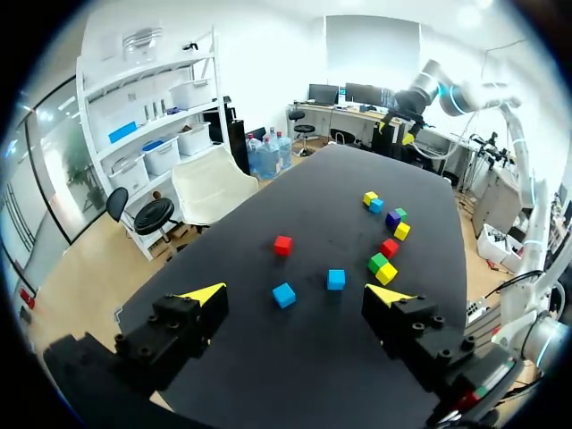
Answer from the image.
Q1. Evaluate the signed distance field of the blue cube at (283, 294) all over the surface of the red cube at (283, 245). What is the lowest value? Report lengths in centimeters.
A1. 8.6

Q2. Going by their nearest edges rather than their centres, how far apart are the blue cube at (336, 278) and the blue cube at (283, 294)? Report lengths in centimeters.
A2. 6.3

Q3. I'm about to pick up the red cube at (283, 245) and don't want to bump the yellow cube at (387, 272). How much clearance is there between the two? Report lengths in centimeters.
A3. 19.1

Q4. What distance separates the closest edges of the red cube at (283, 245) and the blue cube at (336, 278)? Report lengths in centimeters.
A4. 10.0

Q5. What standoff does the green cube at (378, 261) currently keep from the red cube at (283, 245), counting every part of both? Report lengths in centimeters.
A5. 16.8

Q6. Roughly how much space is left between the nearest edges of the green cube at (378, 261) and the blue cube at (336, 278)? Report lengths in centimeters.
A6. 6.3

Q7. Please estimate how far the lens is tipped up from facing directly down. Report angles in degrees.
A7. 50

